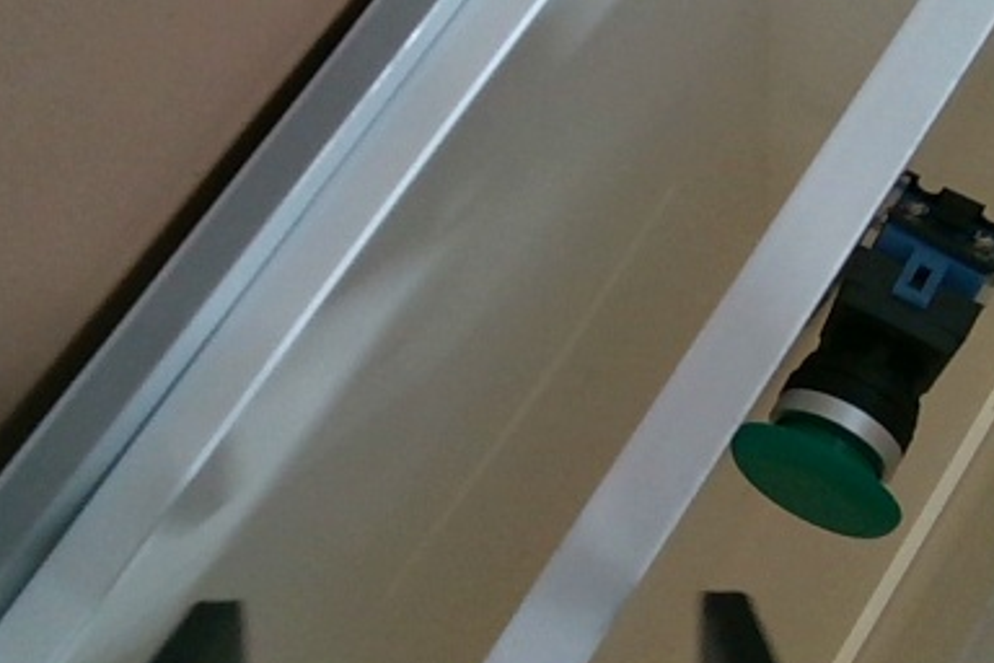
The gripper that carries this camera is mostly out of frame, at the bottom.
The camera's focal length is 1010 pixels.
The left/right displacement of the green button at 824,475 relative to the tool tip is 7.1 cm to the right.
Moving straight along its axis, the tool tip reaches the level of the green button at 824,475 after 5.0 cm.
